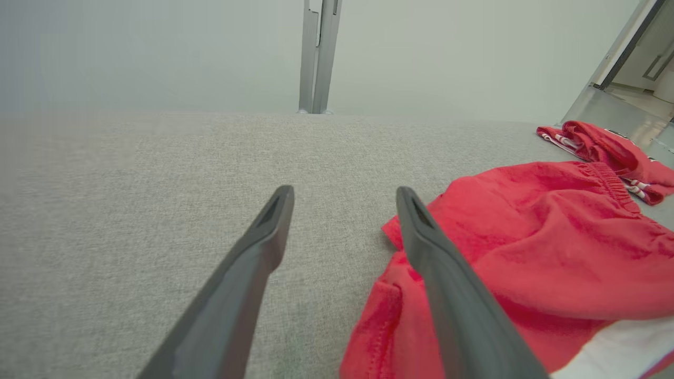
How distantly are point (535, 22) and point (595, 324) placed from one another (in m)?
0.858

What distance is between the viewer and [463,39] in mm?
668

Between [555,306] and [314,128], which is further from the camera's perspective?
[314,128]

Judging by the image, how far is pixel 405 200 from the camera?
0.319 ft

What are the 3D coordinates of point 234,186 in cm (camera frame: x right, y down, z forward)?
(-9.0, 0.4, 22.3)

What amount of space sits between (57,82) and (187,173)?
558 millimetres

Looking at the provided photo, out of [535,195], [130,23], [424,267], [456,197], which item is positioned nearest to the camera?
[424,267]

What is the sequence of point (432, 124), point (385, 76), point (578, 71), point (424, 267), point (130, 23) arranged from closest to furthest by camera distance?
point (424, 267) < point (432, 124) < point (130, 23) < point (385, 76) < point (578, 71)

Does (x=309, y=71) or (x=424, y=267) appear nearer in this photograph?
(x=424, y=267)

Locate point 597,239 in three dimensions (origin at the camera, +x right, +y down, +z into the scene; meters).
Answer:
(0.201, 0.045, 0.188)

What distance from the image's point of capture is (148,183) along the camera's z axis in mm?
212

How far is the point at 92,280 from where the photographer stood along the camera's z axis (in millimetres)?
146

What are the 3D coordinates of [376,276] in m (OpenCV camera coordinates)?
(0.027, 0.066, 0.177)

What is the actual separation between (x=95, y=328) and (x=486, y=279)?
20.7cm

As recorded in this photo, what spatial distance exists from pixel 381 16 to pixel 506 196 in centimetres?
53.7

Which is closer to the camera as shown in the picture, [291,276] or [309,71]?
[291,276]

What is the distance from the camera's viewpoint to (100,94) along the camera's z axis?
534 mm

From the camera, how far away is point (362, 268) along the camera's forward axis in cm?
18.0

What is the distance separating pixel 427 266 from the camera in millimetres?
77

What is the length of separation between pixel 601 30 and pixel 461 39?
1.706 feet

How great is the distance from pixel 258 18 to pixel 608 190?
62.5cm

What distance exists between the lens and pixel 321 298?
6.32 inches

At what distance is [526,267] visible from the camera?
0.144m
